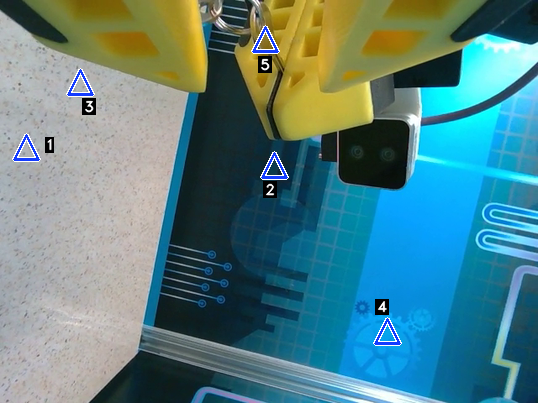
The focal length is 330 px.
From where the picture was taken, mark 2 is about 0.691 m away.
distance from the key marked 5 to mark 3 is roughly 0.298 m
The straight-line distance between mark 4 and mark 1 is 0.687 m.
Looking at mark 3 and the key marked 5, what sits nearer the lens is the key marked 5.
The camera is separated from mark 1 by 0.289 m.
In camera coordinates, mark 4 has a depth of 0.681 m.
